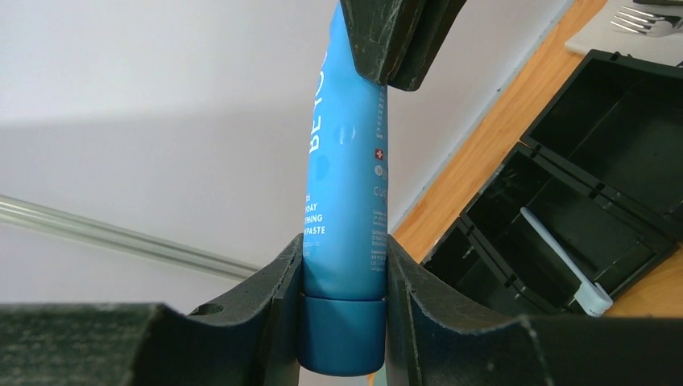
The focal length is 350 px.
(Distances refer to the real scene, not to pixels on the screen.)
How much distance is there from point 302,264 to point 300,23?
49.2cm

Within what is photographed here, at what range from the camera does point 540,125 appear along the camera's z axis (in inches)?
16.11

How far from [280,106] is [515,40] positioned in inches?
15.91

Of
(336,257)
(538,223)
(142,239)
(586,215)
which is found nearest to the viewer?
(336,257)

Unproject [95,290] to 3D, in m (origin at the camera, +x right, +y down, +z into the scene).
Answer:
(-0.490, 0.183, 0.668)

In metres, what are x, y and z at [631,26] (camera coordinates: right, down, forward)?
(0.348, -0.209, 0.423)

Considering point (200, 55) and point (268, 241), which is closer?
point (200, 55)

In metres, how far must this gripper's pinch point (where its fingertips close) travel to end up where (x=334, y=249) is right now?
0.04

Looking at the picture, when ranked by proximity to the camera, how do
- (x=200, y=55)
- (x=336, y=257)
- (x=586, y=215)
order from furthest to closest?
(x=200, y=55), (x=586, y=215), (x=336, y=257)

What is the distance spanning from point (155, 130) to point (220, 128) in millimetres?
105

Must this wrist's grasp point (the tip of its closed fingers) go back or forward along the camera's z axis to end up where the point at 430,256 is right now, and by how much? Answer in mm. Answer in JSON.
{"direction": "forward", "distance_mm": 341}

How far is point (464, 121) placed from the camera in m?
0.65

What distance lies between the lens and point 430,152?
26.43 inches

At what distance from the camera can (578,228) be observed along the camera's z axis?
0.40 metres

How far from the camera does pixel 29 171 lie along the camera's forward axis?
57.9cm

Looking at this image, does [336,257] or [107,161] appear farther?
[107,161]

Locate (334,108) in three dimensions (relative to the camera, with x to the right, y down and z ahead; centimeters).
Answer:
(-0.5, -3.0, 11.9)

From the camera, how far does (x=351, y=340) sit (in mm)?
102

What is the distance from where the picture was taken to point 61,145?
1.848 feet

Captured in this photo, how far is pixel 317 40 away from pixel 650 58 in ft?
1.38

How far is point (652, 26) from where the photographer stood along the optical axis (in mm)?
402

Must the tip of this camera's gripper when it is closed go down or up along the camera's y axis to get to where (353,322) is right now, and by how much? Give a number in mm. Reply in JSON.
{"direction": "down", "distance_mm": 20}

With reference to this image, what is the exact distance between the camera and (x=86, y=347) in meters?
0.03

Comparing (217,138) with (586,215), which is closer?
(586,215)

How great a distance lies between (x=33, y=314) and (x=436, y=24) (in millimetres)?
119

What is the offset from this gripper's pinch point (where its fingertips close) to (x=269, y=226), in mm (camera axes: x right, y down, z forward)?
(-158, 44, 557)

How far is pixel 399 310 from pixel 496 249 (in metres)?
0.35
